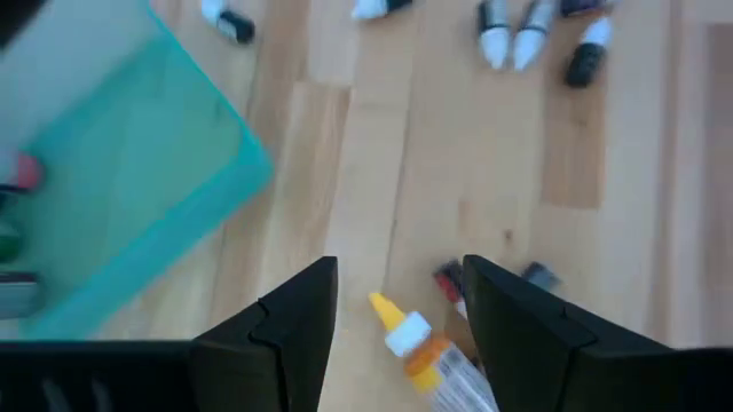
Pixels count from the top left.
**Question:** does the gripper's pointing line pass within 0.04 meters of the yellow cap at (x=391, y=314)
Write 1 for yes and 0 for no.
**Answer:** 0

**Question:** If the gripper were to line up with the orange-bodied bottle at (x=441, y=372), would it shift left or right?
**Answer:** right

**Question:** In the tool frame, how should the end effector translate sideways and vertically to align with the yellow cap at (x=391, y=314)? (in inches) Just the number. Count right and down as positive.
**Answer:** [0.1, 3.2]

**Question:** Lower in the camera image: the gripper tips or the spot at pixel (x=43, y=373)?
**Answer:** the spot at pixel (x=43, y=373)

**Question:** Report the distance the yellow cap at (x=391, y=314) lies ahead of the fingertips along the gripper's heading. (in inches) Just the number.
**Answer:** 3.7

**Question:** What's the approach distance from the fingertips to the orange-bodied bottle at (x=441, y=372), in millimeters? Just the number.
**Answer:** 67

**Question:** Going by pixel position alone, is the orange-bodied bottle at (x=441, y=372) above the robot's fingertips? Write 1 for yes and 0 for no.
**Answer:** 0

